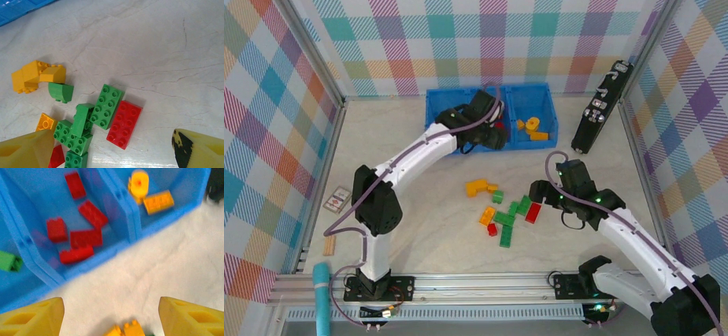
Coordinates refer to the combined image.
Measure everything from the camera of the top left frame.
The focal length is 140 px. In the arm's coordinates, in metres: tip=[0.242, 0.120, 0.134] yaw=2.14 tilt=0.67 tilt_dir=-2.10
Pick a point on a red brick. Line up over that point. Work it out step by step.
Red brick: at (125, 124)
Where the gripper would land: (138, 118)
Error right in the image ≈ -0.018 m
Error up in the image ≈ -0.008 m
Image right, in the arm's axes = (cos(yaw), sin(yaw)) = (cos(2.14), sin(2.14)) = (-0.539, 0.842)
Image up, in the arm's axes = (-sin(yaw), cos(yaw)) = (-0.842, -0.539)
Move = error right * image right + error up * image up = -0.018 * (-0.539, 0.842) + (-0.008) * (-0.842, -0.539) = (0.016, -0.011) m
New position = tip + move = (0.242, 0.120) + (0.016, -0.011) = (0.258, 0.109) m
Length of the move = sqrt(0.016^2 + (-0.011)^2) = 0.019 m
Lined up already (within 0.02 m)? 0.019 < 0.02, so yes
